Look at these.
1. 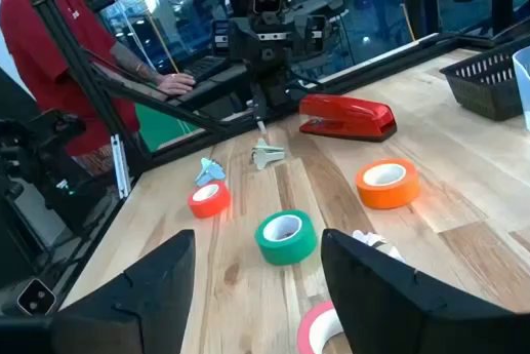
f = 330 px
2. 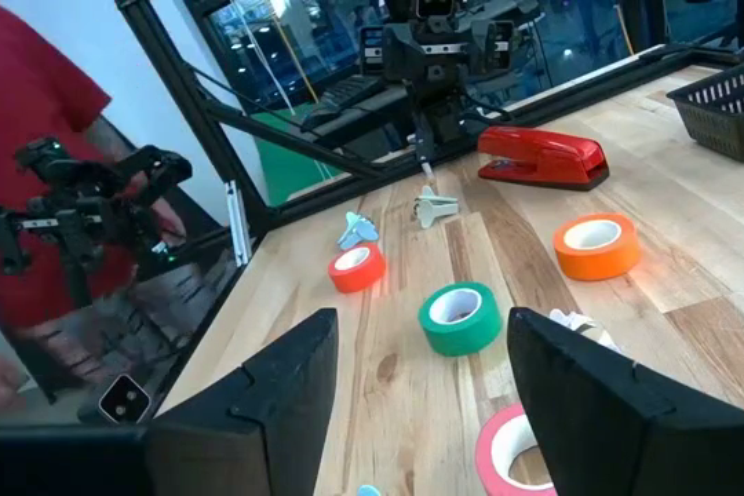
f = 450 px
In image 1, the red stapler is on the right.
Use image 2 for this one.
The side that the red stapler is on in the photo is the right.
